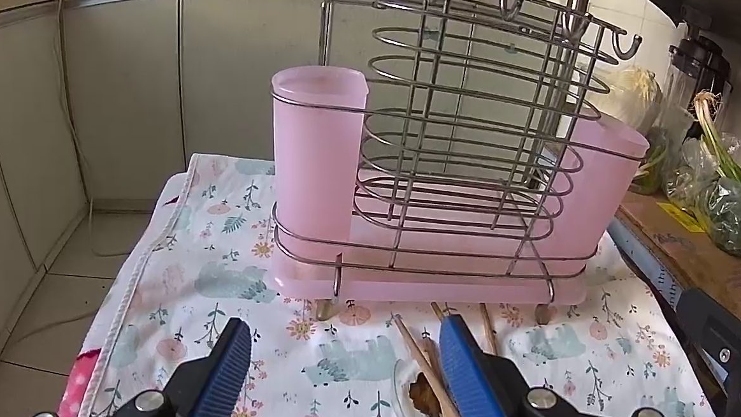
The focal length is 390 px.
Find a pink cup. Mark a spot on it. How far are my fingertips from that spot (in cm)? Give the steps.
Where the fingertips would meet: at (346, 326), depth ≈ 13.1 cm
Pink cup: at (316, 143), depth ≈ 22.6 cm
Ahead = object depth − fingertip depth = 22.6 − 13.1 = 9.5 cm
Right of the fingertips ≈ -1.7 cm
Down from the fingertips ≈ -8.2 cm
Straight-line distance = √(ahead² + right² + down²) = √(9.5² + (-1.7)² + (-8.2)²) = 12.7 cm
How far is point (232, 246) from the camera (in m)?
0.340
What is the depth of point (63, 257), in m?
0.939
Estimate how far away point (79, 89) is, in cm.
88.8
